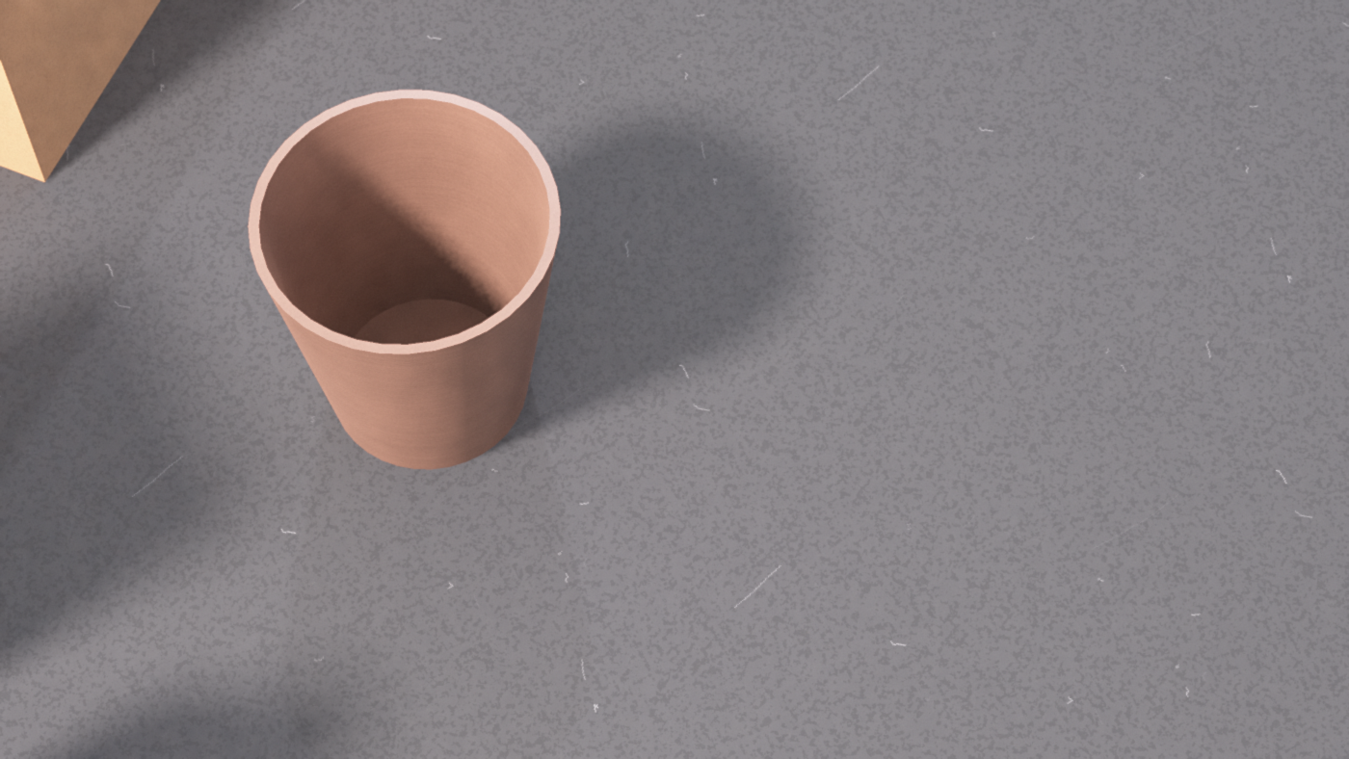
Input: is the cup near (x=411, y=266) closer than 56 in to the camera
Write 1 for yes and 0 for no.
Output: 1
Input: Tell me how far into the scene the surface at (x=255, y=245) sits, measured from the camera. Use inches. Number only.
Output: 30.3
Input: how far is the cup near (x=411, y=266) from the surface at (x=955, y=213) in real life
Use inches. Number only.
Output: 7.1
